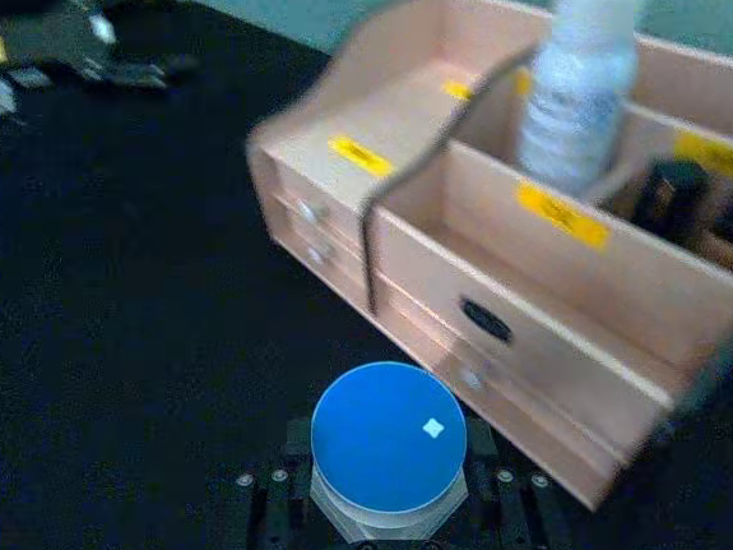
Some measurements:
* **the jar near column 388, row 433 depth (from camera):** 14.8 cm
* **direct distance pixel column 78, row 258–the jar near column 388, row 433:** 34.0 cm
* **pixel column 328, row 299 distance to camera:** 34.4 cm
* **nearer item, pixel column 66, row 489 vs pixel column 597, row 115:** pixel column 597, row 115
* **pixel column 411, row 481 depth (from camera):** 14.1 cm
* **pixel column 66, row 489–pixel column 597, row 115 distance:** 32.5 cm
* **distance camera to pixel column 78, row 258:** 39.0 cm
